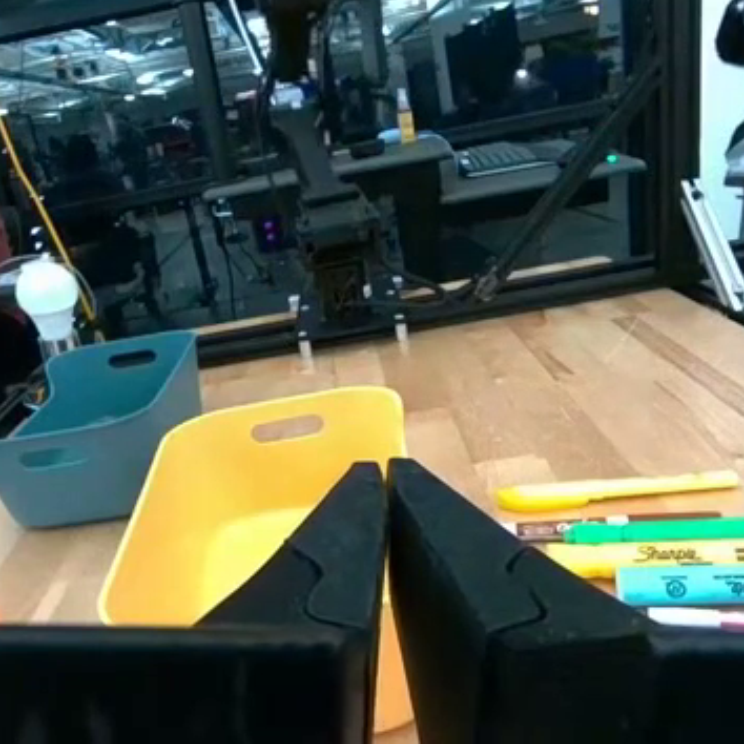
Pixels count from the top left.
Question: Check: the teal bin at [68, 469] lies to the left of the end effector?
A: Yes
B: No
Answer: A

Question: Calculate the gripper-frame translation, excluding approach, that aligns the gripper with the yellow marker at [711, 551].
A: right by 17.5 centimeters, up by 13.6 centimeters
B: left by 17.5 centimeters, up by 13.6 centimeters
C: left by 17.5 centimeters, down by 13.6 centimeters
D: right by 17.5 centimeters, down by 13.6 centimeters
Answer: D

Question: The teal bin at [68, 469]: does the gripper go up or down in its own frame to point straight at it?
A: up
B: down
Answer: B

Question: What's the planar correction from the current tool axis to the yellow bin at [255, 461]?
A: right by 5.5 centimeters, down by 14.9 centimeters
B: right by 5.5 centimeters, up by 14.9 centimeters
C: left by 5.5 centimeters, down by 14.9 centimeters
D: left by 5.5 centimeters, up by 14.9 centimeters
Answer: C

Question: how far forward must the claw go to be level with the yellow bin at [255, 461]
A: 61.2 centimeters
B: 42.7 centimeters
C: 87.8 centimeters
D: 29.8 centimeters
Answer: D

